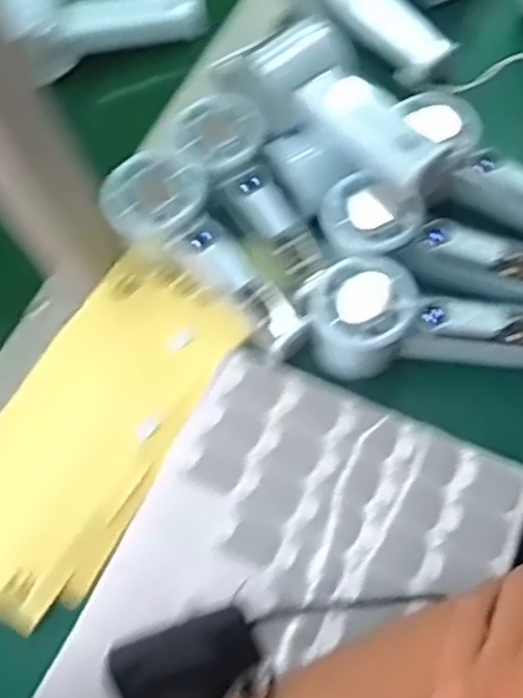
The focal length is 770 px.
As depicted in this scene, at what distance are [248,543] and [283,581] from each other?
28 mm

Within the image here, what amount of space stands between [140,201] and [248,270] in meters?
0.078

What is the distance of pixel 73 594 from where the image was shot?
445 mm

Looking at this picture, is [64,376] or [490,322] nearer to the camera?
[490,322]

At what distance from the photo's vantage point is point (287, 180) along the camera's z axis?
1.604ft

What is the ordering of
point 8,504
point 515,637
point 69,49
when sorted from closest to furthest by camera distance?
1. point 515,637
2. point 8,504
3. point 69,49

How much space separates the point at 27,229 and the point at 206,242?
10.6cm

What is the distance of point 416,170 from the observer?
42.7cm

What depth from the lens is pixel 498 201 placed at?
0.487 meters

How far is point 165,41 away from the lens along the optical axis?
23.76 inches

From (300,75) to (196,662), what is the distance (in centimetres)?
34.1

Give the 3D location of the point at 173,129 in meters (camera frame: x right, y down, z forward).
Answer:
(-0.057, -0.144, 0.498)

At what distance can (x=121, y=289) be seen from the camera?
1.696 ft

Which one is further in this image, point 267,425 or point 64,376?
point 64,376

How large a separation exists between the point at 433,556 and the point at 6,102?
0.316 m

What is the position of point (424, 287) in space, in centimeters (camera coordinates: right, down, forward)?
(10.1, -3.8, 46.2)

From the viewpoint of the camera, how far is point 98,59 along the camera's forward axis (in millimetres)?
615

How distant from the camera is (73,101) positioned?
2.076 ft

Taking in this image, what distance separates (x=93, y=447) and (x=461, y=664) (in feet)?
0.897

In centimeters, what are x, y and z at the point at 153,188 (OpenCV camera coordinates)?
(-6.6, -10.0, 47.7)

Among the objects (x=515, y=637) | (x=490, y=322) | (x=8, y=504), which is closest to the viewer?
(x=515, y=637)

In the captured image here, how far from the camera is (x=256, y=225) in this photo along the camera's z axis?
0.486 meters
